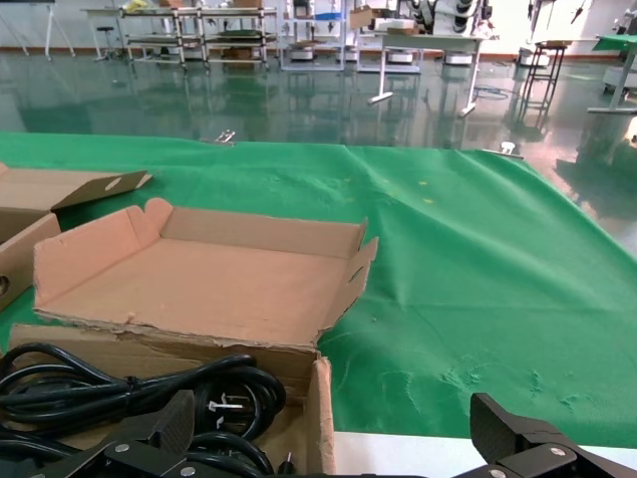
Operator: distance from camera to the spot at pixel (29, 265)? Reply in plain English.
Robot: Looking through the camera, the spot at pixel (29, 265) is about 37.6 centimeters away.
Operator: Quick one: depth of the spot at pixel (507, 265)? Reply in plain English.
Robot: Along the camera's viewing axis, the spot at pixel (507, 265) is 39.6 centimeters out.
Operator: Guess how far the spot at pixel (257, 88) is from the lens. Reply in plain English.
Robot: The spot at pixel (257, 88) is at a depth of 384.6 centimeters.
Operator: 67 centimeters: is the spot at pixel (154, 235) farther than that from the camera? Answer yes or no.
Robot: No.
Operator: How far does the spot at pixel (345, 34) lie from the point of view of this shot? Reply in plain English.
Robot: Seen from the camera, the spot at pixel (345, 34) lies at a depth of 419.9 centimeters.
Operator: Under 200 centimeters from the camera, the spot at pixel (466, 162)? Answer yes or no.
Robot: Yes.
